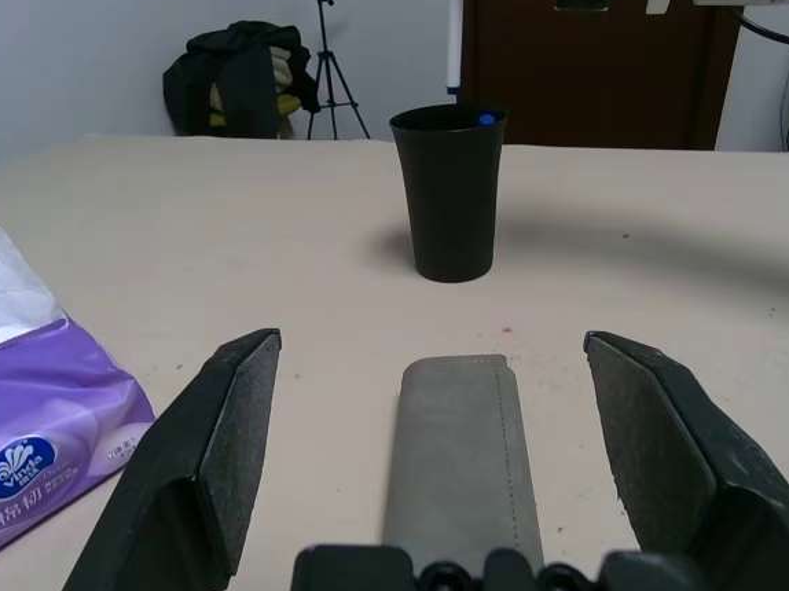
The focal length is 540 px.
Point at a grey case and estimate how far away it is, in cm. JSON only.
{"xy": [461, 505], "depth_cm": 20.2}
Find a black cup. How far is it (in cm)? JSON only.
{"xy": [450, 145], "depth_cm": 33.9}
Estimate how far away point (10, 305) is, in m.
0.255
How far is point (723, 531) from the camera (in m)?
0.075
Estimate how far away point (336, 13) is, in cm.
219.6
